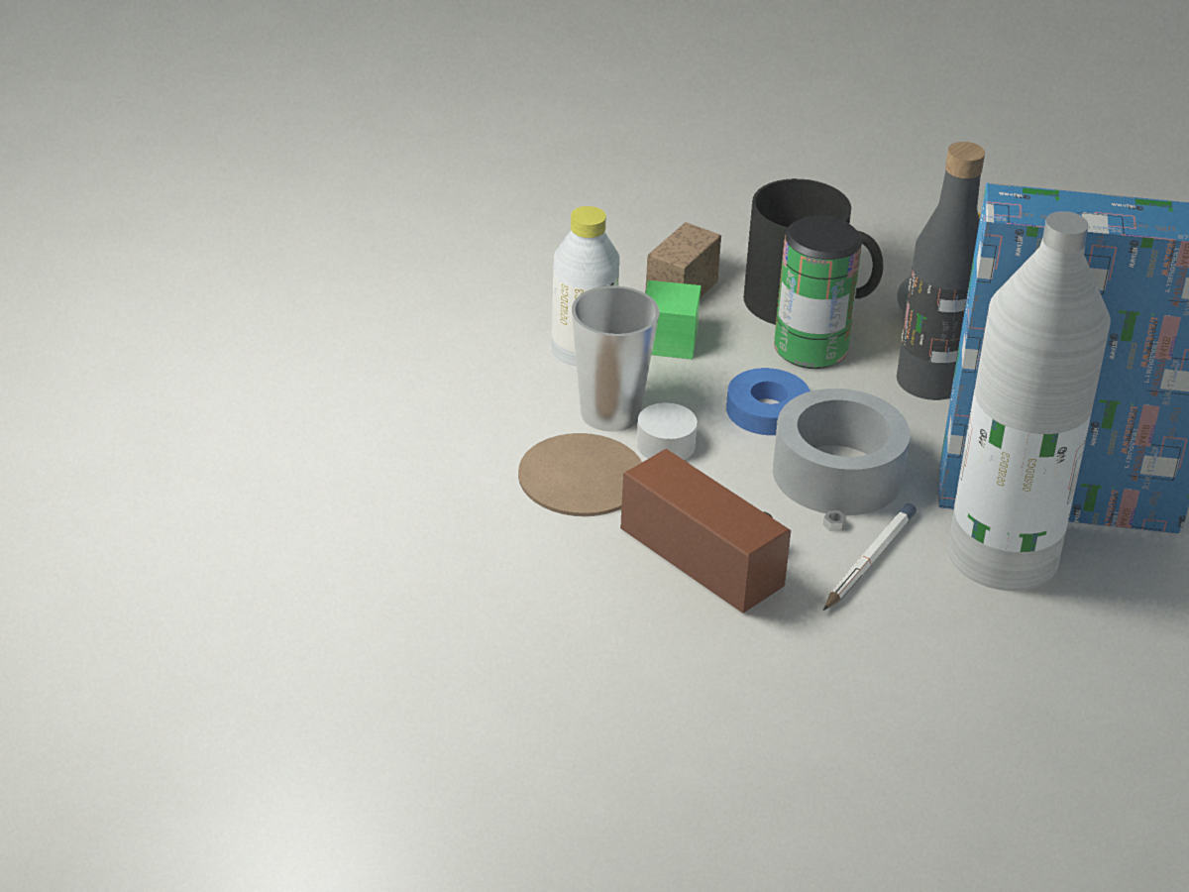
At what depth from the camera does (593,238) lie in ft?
6.289

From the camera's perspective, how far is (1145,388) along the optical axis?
68.75 inches

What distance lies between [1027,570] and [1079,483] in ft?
0.330

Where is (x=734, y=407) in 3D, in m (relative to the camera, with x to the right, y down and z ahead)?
(0.119, -0.032, 1.916)

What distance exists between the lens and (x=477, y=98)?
7.691ft

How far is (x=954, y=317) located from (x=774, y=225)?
7.27 inches

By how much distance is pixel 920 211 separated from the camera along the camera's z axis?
220.1 cm

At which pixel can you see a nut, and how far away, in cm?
(834, 520), 182.6 cm

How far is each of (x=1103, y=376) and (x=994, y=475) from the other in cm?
12.4

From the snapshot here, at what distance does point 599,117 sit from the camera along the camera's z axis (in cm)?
232.3

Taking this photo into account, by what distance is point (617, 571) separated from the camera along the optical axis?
1.769 m

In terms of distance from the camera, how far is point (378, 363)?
6.476ft

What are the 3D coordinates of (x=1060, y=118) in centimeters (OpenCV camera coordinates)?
(48.4, -34.0, 235.5)

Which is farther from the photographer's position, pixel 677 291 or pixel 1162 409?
pixel 677 291

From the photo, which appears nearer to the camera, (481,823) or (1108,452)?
(481,823)

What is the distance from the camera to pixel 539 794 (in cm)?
158.1

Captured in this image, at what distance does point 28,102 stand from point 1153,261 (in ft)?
3.911

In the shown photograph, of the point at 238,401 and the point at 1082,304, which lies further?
the point at 238,401
